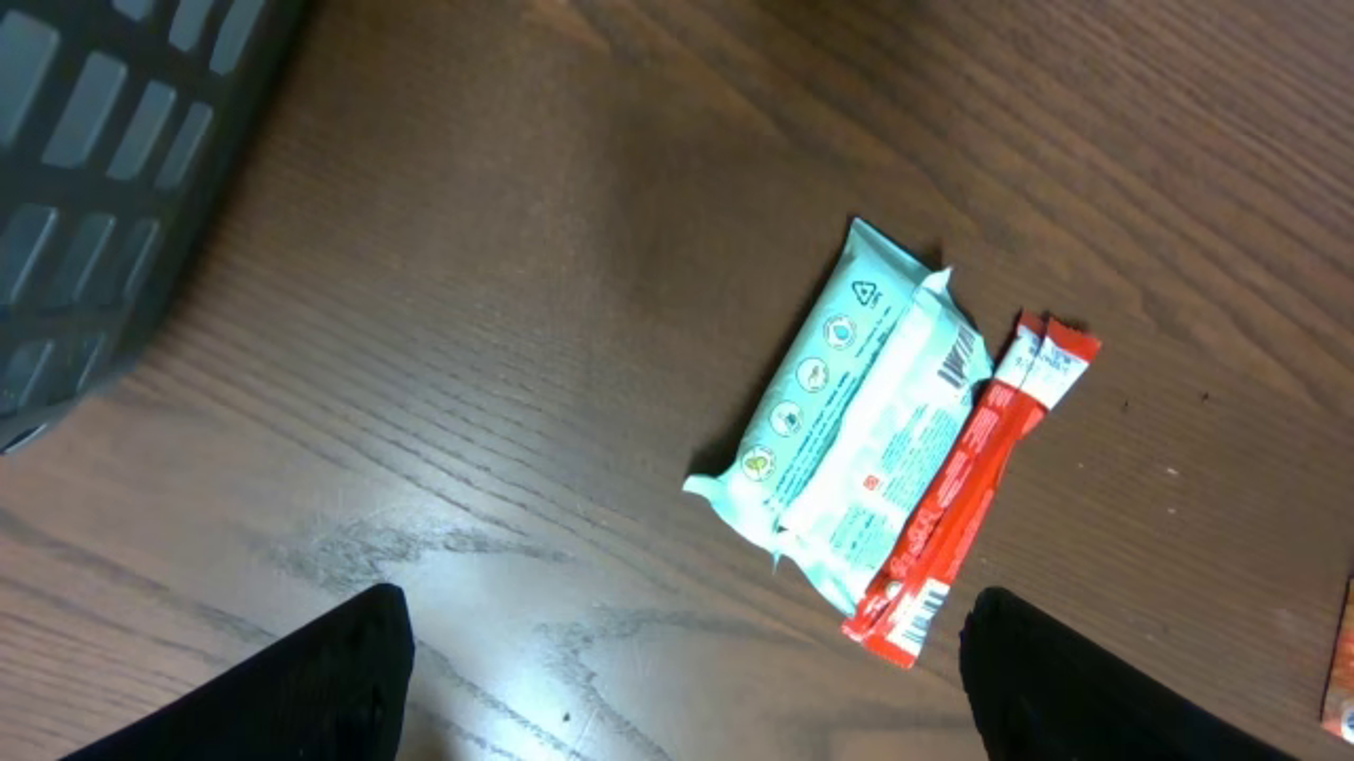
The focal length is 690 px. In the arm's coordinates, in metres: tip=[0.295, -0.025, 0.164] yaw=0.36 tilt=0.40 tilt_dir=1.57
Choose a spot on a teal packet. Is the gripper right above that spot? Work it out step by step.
Teal packet: at (868, 400)
Going straight down, the gripper lands at: (613, 430)
Error right in the picture: about 0.093 m
Error up in the picture: about 0.013 m
Picture right, in the arm's axes = (cos(yaw), sin(yaw)) = (cos(0.36), sin(0.36)) = (0.936, 0.352)
Picture up, in the arm's axes = (-sin(yaw), cos(yaw)) = (-0.352, 0.936)
Move = error right * picture right + error up * picture up = 0.093 * (0.936, 0.352) + 0.013 * (-0.352, 0.936) = (0.082, 0.045) m
Goal = tip + move = (0.295, -0.025) + (0.082, 0.045) = (0.377, 0.020) m
Distance to move = sqrt(0.082^2 + 0.045^2) = 0.094 m
Lined up (within 0.02 m)? 0.094 >= 0.02, so no
